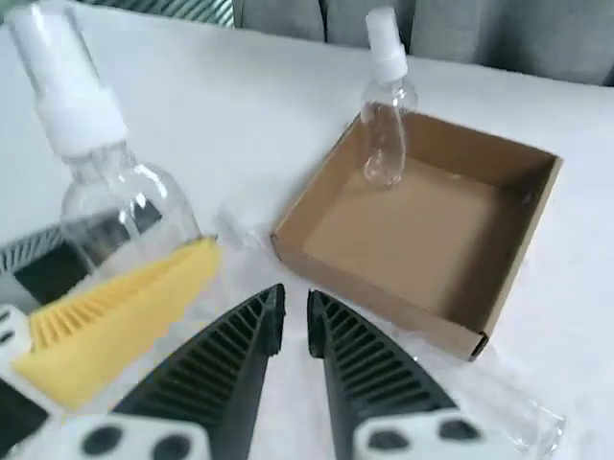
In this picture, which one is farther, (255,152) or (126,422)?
(255,152)

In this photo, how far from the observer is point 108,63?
0.557 m

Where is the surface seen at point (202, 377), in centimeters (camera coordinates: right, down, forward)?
(-2.4, 3.1, 9.3)

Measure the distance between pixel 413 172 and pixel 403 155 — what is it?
0.101 ft

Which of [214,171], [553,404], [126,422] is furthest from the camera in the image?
[214,171]

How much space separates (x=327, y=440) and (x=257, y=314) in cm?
19.5

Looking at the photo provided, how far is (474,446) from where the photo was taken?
0.073 m

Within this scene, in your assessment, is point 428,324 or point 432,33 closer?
point 428,324

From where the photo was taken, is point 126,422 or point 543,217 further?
point 543,217

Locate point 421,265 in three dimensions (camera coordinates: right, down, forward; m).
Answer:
(0.084, 0.028, 0.341)

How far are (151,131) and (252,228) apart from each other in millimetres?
184

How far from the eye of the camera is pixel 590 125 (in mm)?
400

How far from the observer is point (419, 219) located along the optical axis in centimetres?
36.3

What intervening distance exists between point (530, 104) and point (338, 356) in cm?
41.1

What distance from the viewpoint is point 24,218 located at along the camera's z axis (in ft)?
1.432

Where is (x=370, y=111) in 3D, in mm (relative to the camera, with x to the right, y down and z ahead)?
(42, -91, 332)

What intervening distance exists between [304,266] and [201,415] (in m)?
0.241

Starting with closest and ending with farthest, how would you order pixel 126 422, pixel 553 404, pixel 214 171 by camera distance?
pixel 126 422 < pixel 553 404 < pixel 214 171

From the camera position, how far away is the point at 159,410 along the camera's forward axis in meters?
0.082

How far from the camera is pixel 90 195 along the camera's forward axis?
169mm

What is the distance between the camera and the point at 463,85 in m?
0.448

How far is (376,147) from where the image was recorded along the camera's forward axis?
0.366 meters

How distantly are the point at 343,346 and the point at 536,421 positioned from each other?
228 mm
